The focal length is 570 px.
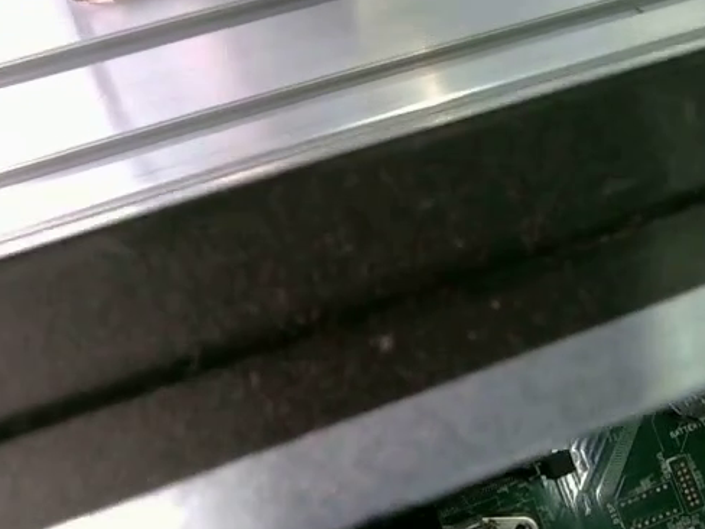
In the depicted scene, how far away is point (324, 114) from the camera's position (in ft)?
0.704

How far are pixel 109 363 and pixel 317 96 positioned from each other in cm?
20.1

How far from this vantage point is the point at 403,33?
0.223 m

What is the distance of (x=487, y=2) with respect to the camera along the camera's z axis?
22.7cm

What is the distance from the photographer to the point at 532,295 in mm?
31

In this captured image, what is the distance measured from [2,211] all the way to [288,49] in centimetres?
11.8

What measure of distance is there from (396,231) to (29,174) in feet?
0.700

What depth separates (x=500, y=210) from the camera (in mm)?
30

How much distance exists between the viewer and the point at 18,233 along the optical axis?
201mm

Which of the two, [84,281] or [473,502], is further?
[473,502]

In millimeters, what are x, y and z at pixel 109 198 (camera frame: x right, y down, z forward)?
(-86, -23, 205)

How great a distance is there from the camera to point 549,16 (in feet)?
0.744

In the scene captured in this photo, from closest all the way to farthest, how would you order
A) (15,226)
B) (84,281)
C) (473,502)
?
(84,281) → (473,502) → (15,226)

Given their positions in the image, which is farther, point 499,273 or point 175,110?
point 175,110

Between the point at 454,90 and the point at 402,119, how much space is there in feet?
0.078

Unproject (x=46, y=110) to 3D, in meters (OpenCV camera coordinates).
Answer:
(-0.111, -0.056, 0.210)

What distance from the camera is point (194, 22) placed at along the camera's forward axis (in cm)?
21.9

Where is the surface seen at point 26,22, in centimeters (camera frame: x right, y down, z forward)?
(-12.1, -9.0, 21.6)

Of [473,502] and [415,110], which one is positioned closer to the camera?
[473,502]

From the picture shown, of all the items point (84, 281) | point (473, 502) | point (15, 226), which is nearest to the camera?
point (84, 281)

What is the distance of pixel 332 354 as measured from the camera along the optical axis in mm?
29

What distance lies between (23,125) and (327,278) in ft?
0.723

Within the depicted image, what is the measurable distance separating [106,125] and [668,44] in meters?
0.220
